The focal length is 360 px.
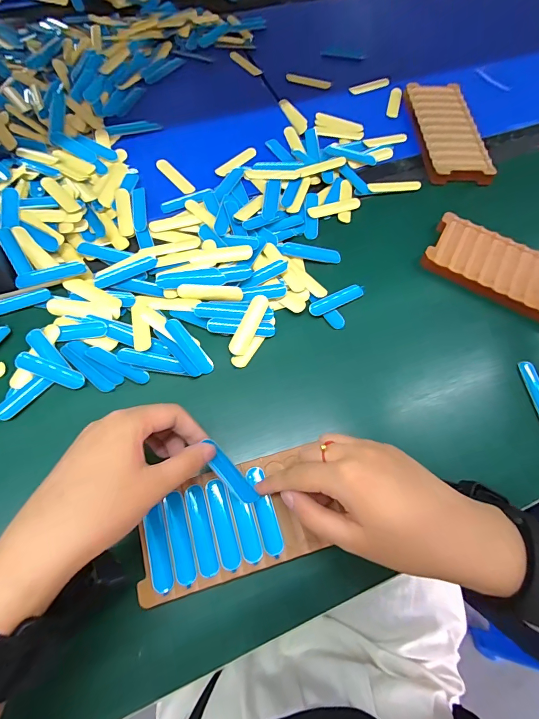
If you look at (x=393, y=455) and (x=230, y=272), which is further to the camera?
(x=230, y=272)

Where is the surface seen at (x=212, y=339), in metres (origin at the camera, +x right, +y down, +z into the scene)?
(-0.053, -0.019, 0.337)

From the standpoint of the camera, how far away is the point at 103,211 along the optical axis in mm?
391

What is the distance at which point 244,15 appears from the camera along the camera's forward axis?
22.94 inches

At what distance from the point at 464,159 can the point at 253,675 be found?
0.625m

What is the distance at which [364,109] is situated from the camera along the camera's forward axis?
50.0 centimetres

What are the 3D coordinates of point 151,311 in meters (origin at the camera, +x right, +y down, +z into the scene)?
(-0.111, -0.045, 0.345)

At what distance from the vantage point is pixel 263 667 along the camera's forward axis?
377 millimetres

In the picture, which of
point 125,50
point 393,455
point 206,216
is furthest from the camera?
point 125,50

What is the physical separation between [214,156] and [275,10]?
0.355 m

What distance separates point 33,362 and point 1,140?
12.08 inches

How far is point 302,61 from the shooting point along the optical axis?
0.536 meters

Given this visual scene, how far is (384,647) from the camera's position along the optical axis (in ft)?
1.200

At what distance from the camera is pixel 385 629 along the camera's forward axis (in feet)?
1.237

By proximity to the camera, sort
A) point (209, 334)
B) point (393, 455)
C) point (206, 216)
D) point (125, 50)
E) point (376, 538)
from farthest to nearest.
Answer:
point (125, 50) → point (206, 216) → point (209, 334) → point (393, 455) → point (376, 538)

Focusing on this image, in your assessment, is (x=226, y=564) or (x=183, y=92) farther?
(x=183, y=92)

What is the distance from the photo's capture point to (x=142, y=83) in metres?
0.500

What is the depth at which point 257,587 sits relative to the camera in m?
0.255

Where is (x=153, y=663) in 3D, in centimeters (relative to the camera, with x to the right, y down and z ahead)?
(-7.9, 20.4, 24.1)

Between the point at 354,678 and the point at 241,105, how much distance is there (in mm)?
674

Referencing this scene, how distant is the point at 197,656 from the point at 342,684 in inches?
7.65

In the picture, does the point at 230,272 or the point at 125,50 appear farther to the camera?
the point at 125,50

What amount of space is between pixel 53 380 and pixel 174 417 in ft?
0.472
